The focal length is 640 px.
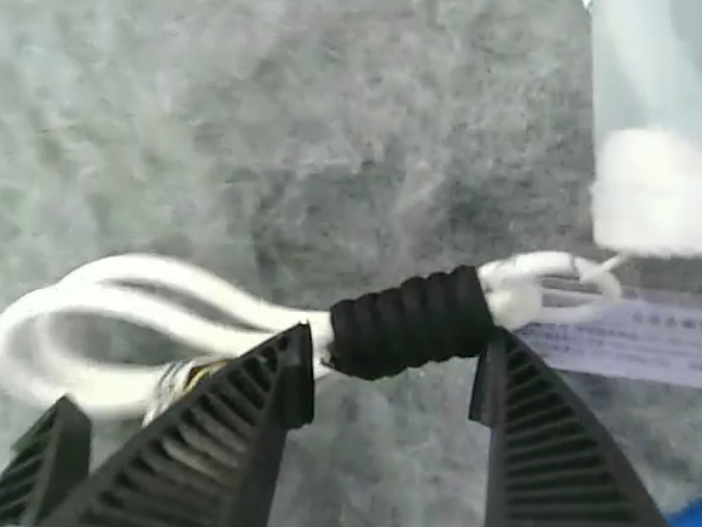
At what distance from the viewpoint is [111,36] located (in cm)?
17.0

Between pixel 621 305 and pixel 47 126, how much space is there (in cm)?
15.6

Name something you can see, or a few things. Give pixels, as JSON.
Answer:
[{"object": "cord", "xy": [407, 318]}]

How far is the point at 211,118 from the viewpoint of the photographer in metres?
0.161

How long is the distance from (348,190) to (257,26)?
0.046 meters

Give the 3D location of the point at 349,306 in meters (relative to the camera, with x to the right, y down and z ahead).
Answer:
(0.000, 0.009, 0.132)

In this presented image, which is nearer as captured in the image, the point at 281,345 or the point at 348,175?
the point at 281,345

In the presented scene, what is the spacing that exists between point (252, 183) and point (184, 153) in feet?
0.069

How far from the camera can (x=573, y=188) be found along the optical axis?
139 millimetres

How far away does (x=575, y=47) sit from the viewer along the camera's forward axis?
136 mm

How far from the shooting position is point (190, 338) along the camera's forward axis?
5.98 inches

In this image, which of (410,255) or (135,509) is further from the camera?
(410,255)

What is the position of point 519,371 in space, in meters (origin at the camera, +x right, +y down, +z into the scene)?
(0.030, 0.019, 0.114)

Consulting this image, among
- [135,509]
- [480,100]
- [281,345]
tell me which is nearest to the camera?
[135,509]

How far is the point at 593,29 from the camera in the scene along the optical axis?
0.441 feet

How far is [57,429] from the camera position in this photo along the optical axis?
0.127 meters

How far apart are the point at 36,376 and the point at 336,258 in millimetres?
81

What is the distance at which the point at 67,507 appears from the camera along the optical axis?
3.23 inches
